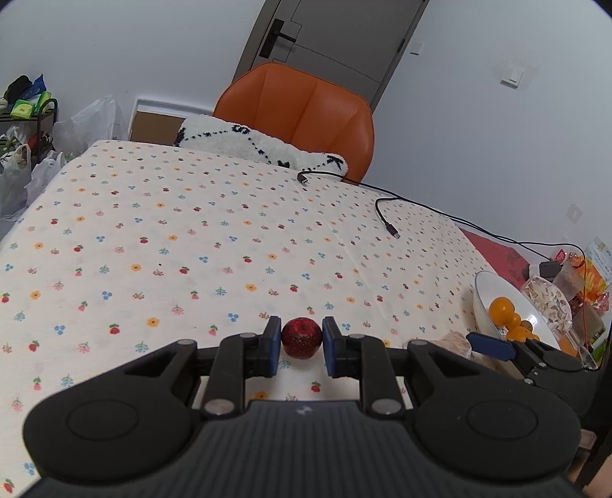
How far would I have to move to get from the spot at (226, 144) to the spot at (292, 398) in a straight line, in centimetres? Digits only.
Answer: 66.0
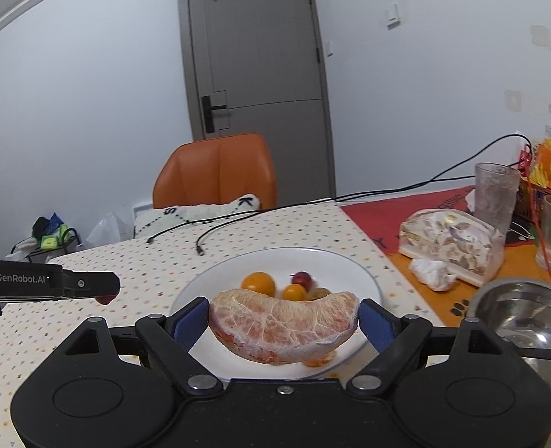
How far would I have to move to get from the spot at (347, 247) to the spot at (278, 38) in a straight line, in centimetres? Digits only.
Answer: 165.0
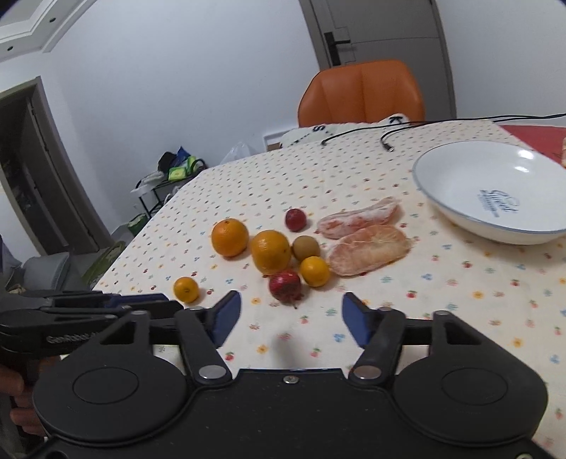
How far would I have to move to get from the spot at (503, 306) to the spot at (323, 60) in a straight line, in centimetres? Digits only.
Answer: 171.8
